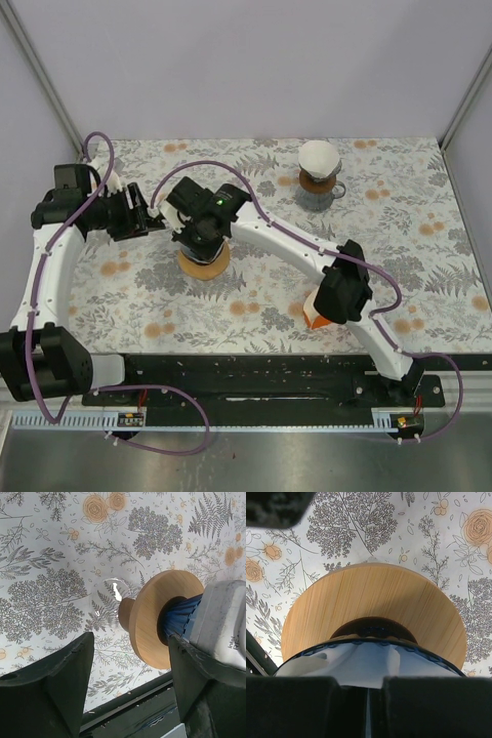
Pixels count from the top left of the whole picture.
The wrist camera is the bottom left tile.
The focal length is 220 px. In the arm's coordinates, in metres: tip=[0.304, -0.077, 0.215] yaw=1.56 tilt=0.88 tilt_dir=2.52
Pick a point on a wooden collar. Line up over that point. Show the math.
Wooden collar: at (155, 618)
Going straight down, the gripper lands at: (50, 599)
Error right in the image ≈ 0.072 m
Error up in the image ≈ -0.007 m
Image right, in the arm's axes = (cos(yaw), sin(yaw)) = (cos(1.56), sin(1.56)) = (0.011, 1.000)
Image up, in the arm's axes = (-sin(yaw), cos(yaw)) = (-1.000, 0.011)
Move = error right × image right + error up × image up = 0.072 × (0.011, 1.000) + (-0.007) × (-1.000, 0.011) = (0.008, 0.072) m
Goal = tip + move = (0.304, -0.077) + (0.008, 0.072) = (0.312, -0.005) m
Distance to move = √(0.008² + 0.072²) = 0.072 m
Lined up before moving (within 0.02 m)? 0.072 ≥ 0.02, so no
